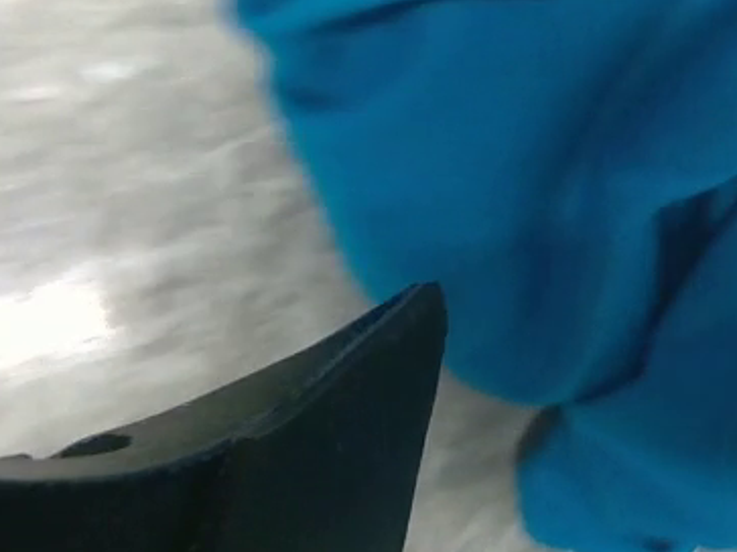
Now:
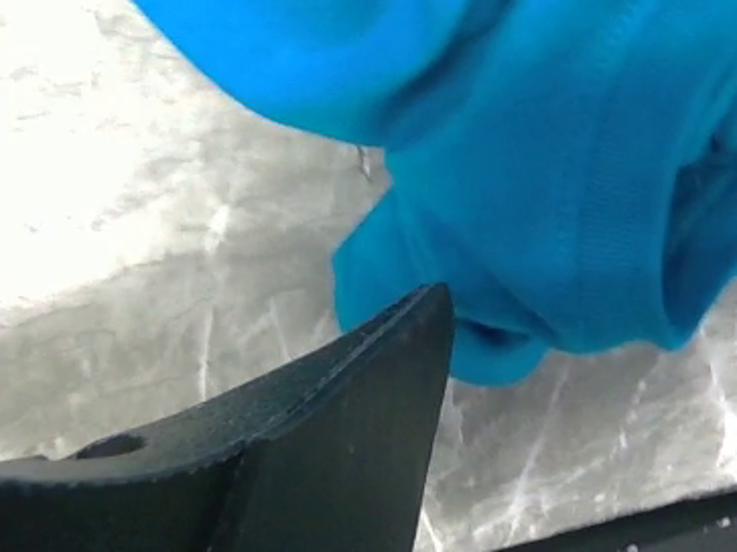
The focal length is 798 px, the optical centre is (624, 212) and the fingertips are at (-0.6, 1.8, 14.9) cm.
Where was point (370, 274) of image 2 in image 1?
[554, 494]
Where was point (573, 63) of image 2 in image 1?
[724, 341]
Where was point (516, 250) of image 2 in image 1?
[676, 474]
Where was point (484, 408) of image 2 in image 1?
out of view
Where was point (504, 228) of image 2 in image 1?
[667, 458]
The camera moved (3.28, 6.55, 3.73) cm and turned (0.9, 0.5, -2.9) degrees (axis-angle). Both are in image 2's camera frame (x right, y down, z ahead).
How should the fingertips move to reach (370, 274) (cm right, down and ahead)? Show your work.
Same point in image 1: (554, 494)
Lens distortion: small
With the camera's turn undone = (554, 494) rotated by (-0.9, -0.5, 2.9) degrees = (532, 504)
Parallax in y = 504 - 274 = 230 px
Pixels from centre = 504 - 212 = 292 px
Depth = (focal length * move down - pixels from centre * move ahead) / parallax = (798 * 6.55 - 292 * 3.73) / 230 = (5226.9 - 1089.16) / 230 = 4137.74 / 230 = 18.0 cm
Right of the camera = (x - centre x) * depth / focal length = (370 - 624) * 18.0 / 798 = -5.7 cm
Down from the camera = (y - centre y) * depth / focal length = (274 - 212) * 18.0 / 798 = 1.4 cm
Offset = (right, down, depth) - fingertips = (-5.7, 1.4, 18.0) - (-0.6, 1.8, 14.9) = (-5.1, -0.4, 3.1) cm
Between the fingers? no
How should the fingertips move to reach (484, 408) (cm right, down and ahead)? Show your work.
Same point in image 1: out of view, so can't triangulate
Depth by eye ≈ 20.7 cm
Right of the camera = (x - centre x) * depth / focal length = (484 - 624) * 20.7 / 798 = -3.6 cm
Down from the camera = (y - centre y) * depth / focal length = (408 - 212) * 20.7 / 798 = 5.1 cm
Offset = (right, down, depth) - fingertips = (-3.6, 5.1, 20.7) - (-0.6, 1.8, 14.9) = (-3.0, 3.3, 5.8) cm
Between the fingers? no
